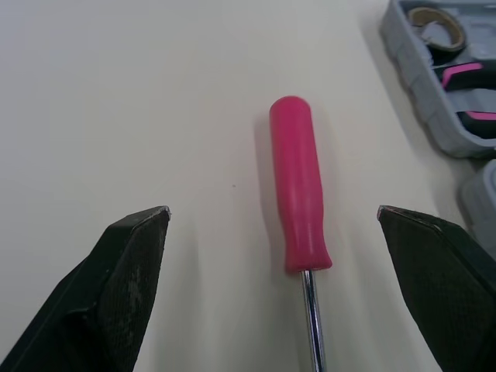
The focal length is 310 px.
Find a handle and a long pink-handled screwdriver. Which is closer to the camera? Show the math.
Handle: pixel (473, 75), depth ~ 17.8 cm
Long pink-handled screwdriver: pixel (298, 186), depth ~ 13.3 cm
Comparison: 13.3 < 17.8
Answer: long pink-handled screwdriver
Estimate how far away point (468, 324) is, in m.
0.062
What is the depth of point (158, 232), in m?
0.091
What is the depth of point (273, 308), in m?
0.127
